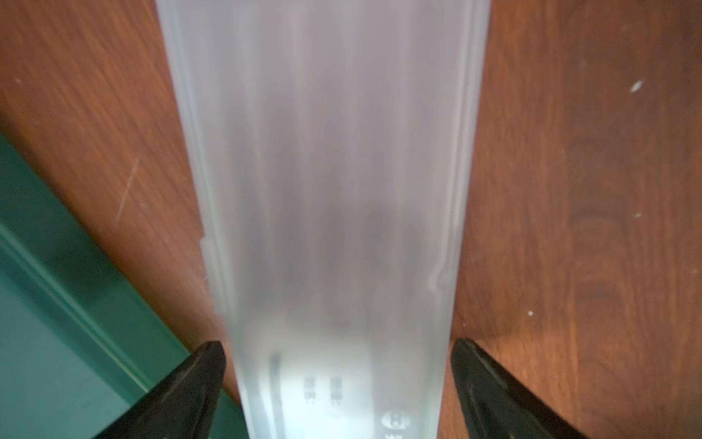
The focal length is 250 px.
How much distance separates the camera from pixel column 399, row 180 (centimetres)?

The z-distance from the camera to pixel column 399, row 180 is 8.4 centimetres.

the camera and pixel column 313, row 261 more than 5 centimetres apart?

yes

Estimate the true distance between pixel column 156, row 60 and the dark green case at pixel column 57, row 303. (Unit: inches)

A straight line from pixel column 156, row 60 to the dark green case at pixel column 57, row 303 would be 3.3 inches long.

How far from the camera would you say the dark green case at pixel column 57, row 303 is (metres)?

The dark green case at pixel column 57, row 303 appears at a camera distance of 0.084 metres.

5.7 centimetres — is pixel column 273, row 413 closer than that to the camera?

no

